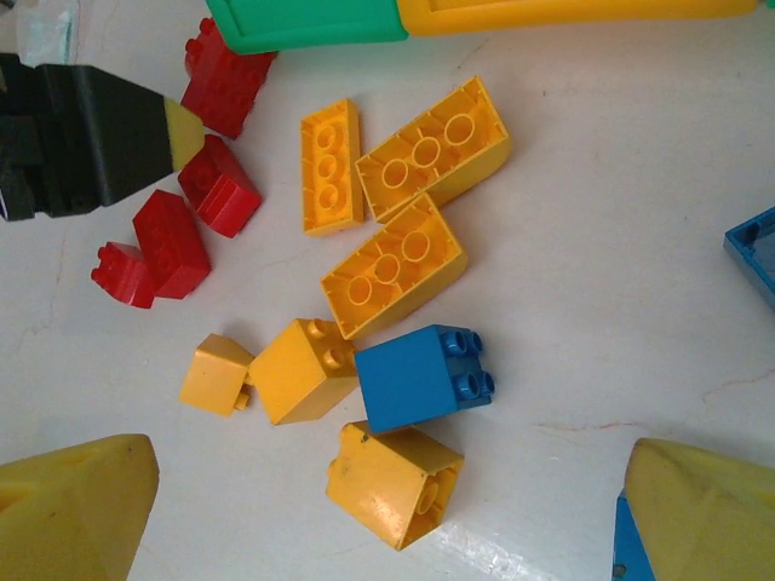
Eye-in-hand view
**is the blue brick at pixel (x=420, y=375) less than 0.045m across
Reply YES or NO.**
YES

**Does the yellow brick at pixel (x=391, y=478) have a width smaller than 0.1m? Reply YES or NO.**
YES

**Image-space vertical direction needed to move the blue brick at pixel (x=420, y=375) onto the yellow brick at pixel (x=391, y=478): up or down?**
Down

